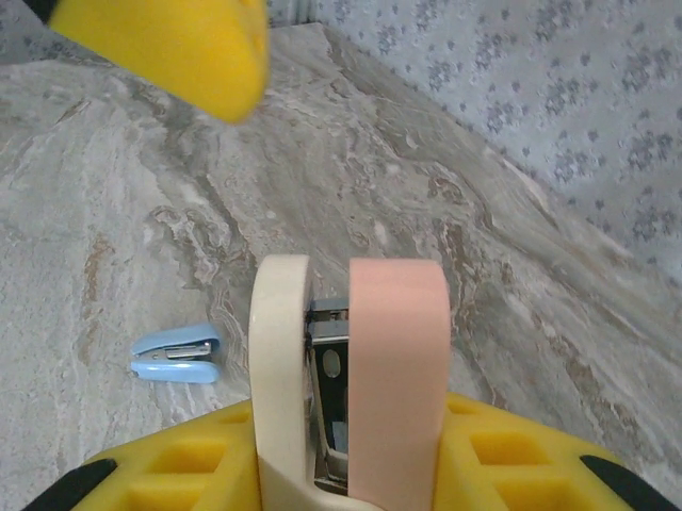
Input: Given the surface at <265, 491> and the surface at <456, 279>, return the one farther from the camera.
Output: the surface at <456, 279>
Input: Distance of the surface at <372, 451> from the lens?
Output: ~6.8 centimetres
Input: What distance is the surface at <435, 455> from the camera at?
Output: ~7.0 centimetres
